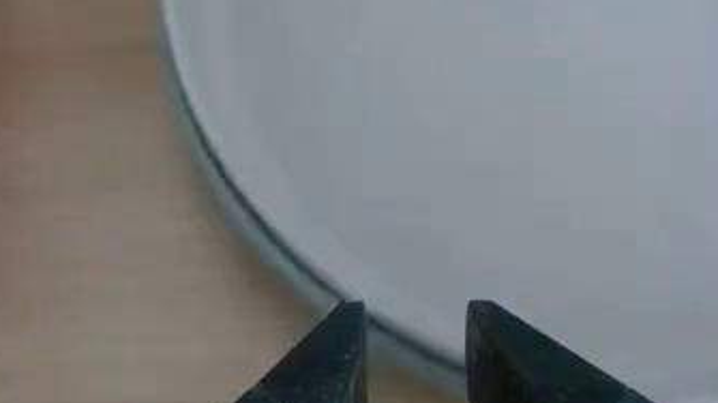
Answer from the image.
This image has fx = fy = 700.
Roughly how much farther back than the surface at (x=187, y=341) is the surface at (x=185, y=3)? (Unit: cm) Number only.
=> 2.3
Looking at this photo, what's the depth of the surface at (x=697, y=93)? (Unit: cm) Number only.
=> 17.5
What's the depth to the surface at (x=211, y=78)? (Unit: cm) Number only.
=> 15.5
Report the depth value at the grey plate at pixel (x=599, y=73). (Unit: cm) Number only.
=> 17.5
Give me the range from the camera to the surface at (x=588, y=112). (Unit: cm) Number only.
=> 17.0
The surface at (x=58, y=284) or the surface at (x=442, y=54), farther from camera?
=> surface at (x=442, y=54)
